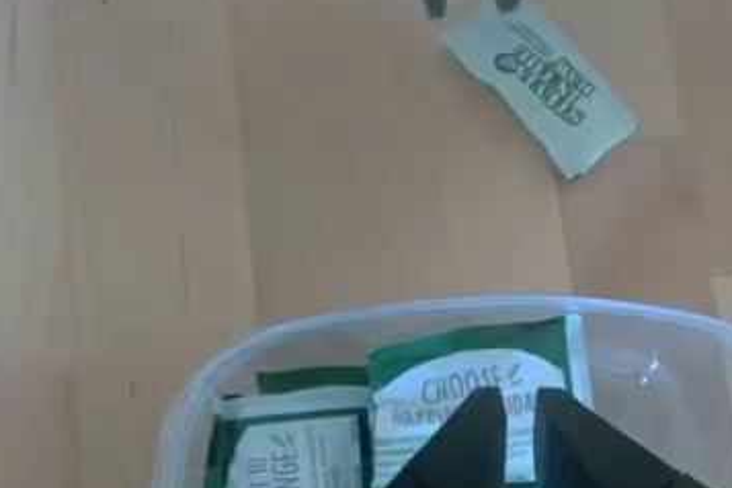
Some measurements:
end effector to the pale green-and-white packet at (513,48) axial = 0.134 m.
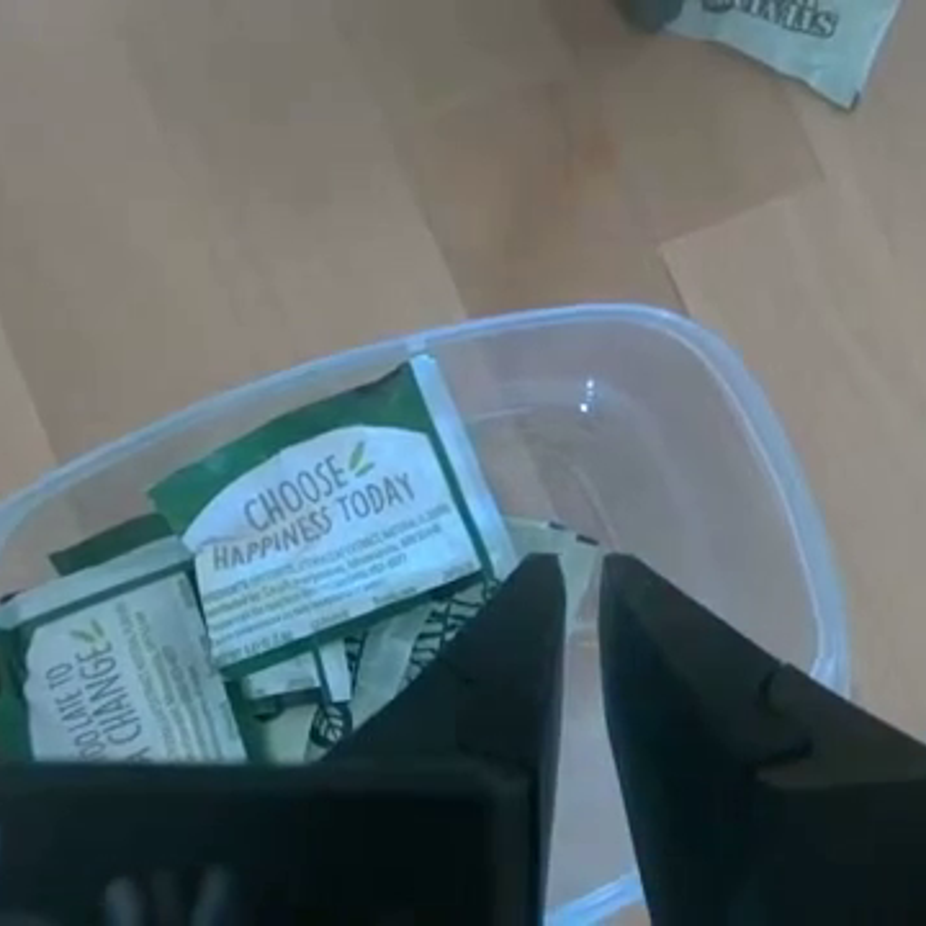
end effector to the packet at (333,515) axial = 0.033 m.
